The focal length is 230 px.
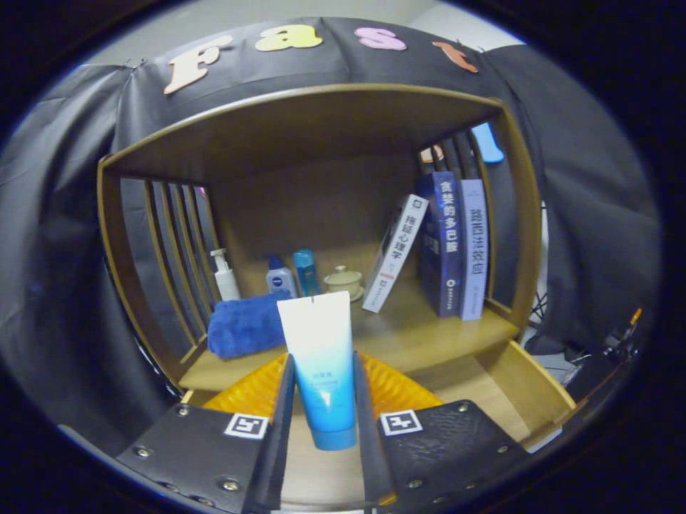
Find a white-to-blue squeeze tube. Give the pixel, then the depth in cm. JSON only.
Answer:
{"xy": [319, 357], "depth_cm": 11.9}

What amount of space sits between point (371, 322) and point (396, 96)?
1.326ft

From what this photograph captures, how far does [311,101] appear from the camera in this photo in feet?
0.70

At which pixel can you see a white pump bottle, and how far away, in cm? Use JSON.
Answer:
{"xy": [225, 275], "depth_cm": 45.5}

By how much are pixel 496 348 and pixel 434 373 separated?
0.13m

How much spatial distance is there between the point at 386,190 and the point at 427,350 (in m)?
0.42

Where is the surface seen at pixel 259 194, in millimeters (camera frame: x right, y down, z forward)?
(-195, -172, 510)

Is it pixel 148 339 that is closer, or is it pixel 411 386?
pixel 411 386

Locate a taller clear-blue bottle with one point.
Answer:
(305, 272)

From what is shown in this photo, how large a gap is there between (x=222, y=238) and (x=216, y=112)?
1.290 feet

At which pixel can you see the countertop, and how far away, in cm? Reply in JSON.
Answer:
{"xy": [426, 335], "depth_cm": 32.7}

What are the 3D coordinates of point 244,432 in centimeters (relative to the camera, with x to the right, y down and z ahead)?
(-3.0, 6.3, 4.8)

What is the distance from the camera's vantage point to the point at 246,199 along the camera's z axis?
20.01 inches

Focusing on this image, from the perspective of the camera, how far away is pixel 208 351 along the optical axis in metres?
0.33

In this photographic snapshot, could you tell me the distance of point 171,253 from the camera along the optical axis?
0.34 metres

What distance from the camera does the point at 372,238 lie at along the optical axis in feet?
1.85

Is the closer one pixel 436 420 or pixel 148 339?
pixel 436 420

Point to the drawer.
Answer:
(527, 385)

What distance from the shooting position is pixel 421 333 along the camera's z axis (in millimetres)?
338

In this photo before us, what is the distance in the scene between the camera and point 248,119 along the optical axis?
223 millimetres

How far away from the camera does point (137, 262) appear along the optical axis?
464 millimetres

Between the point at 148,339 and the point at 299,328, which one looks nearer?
the point at 299,328
